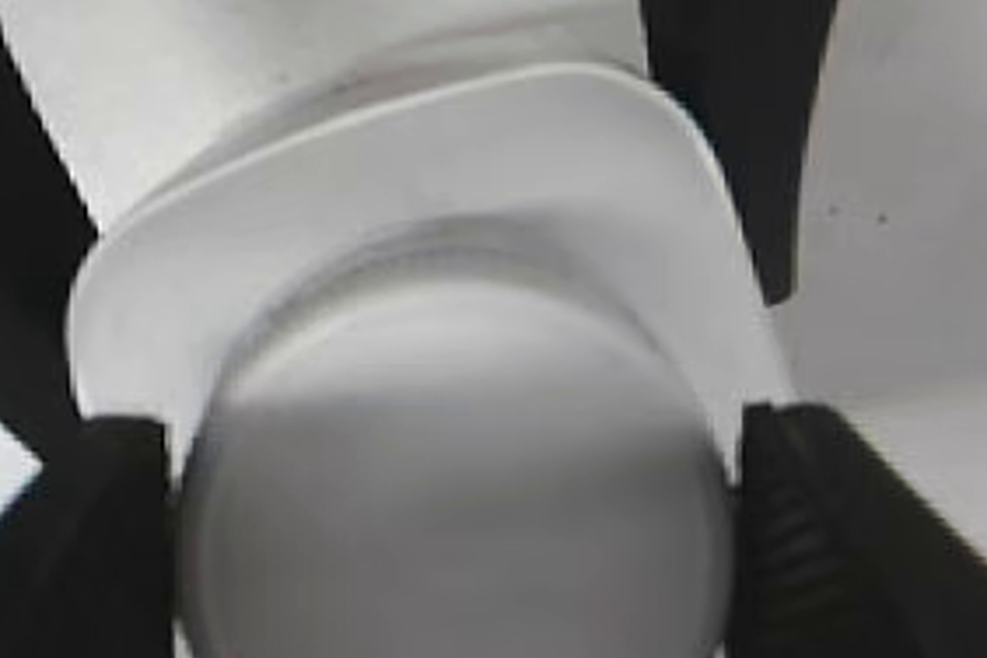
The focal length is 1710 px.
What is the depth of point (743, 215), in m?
0.16
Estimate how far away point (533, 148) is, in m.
0.15
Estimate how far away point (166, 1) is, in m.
0.24
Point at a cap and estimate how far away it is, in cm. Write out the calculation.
Pixel: (446, 600)
Edges: (183, 533), (726, 533)
Apparent span = 726 - 183 = 543 px
Physical span ~ 3.7 cm
Distance = focal length * physical span / apparent span = 1710 * 3.7 / 543 = 11.7 cm
